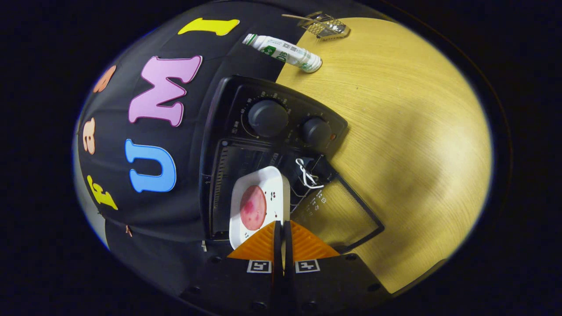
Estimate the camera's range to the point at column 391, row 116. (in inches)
About 6.0 inches.

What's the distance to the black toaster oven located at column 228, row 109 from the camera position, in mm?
The camera is 109 millimeters from the black toaster oven located at column 228, row 109.

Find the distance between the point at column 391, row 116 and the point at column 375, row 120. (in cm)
Somewhere around 2.8 centimeters.

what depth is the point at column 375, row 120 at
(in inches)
I'd estimate 6.9 inches.

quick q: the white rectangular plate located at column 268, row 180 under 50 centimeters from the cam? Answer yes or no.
Yes

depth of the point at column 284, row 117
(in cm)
Somewhere near 12.5 centimeters.

